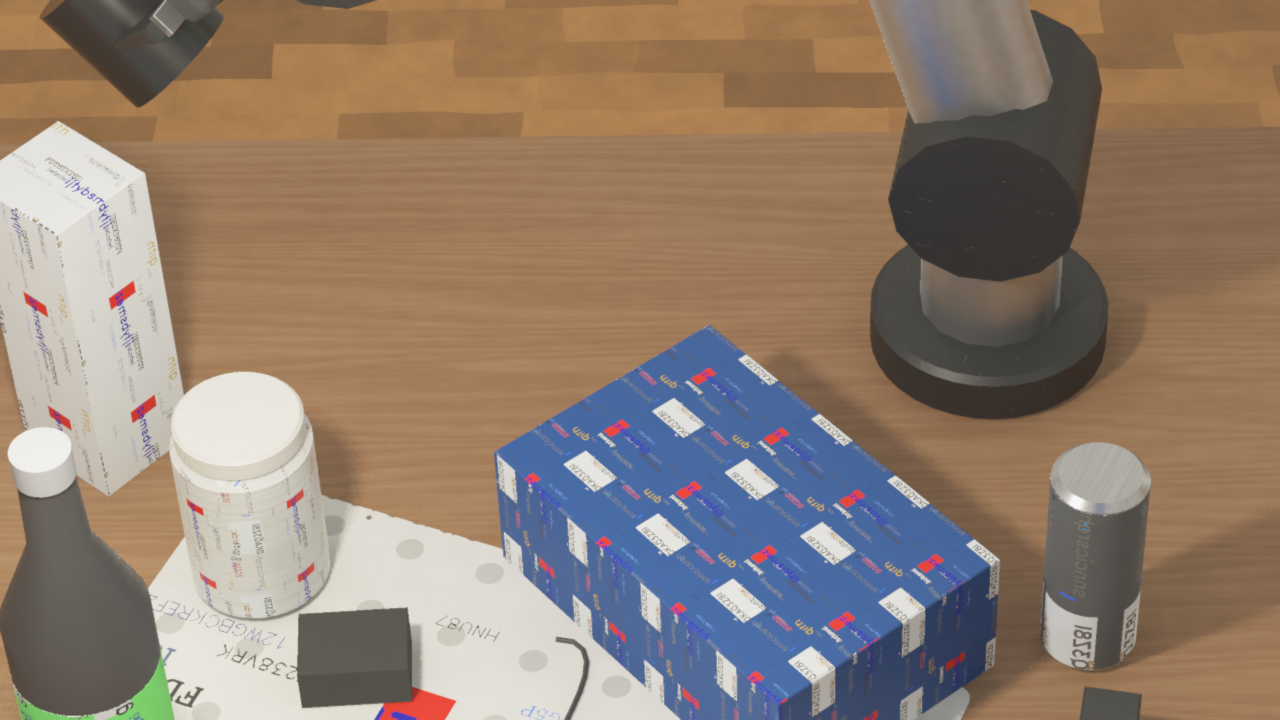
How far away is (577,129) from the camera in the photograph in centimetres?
356.8

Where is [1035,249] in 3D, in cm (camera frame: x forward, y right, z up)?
(199.8, 22.5, 6.3)

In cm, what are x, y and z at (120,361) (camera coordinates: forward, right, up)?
(201.7, -29.8, -0.1)

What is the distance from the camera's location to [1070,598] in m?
1.91

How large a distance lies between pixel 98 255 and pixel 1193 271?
0.68m

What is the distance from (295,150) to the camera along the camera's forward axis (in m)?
2.29

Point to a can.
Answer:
(1094, 555)

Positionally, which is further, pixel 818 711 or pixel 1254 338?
pixel 1254 338

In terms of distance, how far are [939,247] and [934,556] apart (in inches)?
8.23

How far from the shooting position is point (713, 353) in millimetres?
2010

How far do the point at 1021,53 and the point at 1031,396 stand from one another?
0.745ft

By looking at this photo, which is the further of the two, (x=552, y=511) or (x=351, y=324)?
(x=351, y=324)

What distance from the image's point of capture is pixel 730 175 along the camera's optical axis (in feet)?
7.39

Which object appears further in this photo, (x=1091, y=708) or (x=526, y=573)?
(x=526, y=573)

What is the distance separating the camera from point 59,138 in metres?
1.98

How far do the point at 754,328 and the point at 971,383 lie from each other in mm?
155

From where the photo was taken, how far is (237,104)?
3.62m

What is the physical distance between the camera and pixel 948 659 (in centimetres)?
191.1
